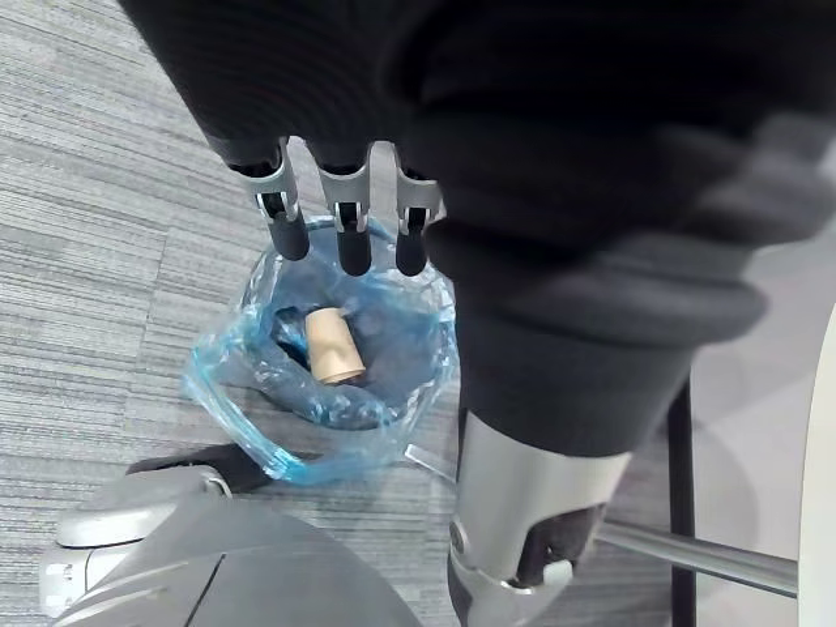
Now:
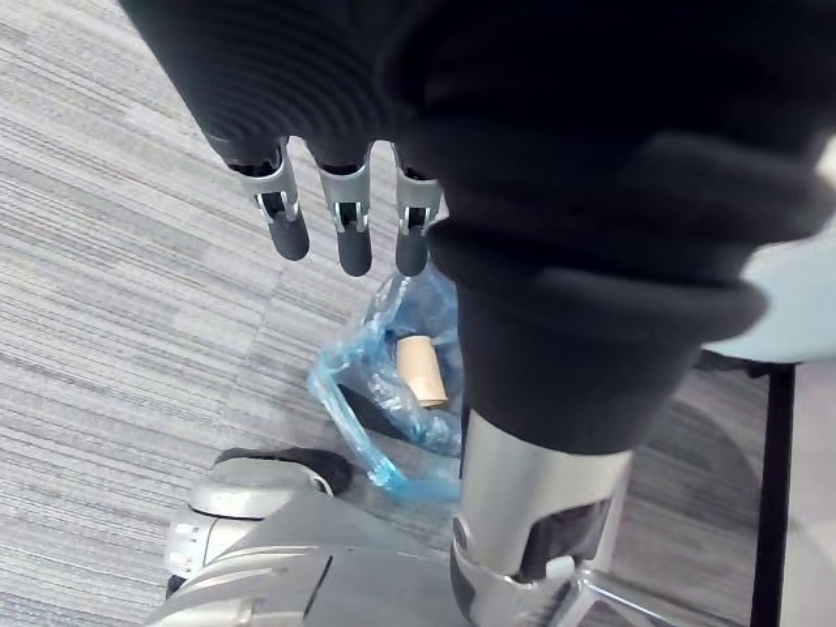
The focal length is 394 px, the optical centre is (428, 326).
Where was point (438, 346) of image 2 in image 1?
[347, 316]
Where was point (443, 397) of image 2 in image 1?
[360, 367]
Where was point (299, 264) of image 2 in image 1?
[182, 249]
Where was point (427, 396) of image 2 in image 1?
[343, 369]
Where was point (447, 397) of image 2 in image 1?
[364, 366]
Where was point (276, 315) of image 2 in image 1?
[163, 309]
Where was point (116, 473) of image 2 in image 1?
[12, 510]
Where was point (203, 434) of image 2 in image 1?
[103, 451]
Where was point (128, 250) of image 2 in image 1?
out of view
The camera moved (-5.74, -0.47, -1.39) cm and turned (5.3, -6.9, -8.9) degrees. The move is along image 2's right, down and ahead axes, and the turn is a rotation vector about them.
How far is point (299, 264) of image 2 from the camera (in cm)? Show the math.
Same point in image 1: (182, 249)
Lens distortion: small
Without the rotation = (182, 249) rotated by (-5.3, 6.9, 8.9) degrees = (258, 259)
Shift in x = 258 − 299 = -41 px
Pixels from centre = 258 − 428 = -170 px
Depth = (focal length × move right − pixels from centre × move ahead) / shift = (394 × (-5.74) − (-170) × (-1.39)) / (-41) = (-2261.56 − 236.3) / (-41) = -2497.86 / (-41) = 60.9 cm
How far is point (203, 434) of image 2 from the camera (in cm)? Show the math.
Same point in image 1: (103, 451)
Lens distortion: small
Without the rotation = (103, 451) rotated by (-5.3, 6.9, 8.9) degrees = (152, 433)
Shift in x = 152 − 203 = -51 px
Pixels from centre = 152 − 428 = -276 px
Depth = (focal length × move right − pixels from centre × move ahead) / shift = (394 × (-5.74) − (-276) × (-1.39)) / (-51) = (-2261.56 − 383.64) / (-51) = -2645.2 / (-51) = 51.9 cm
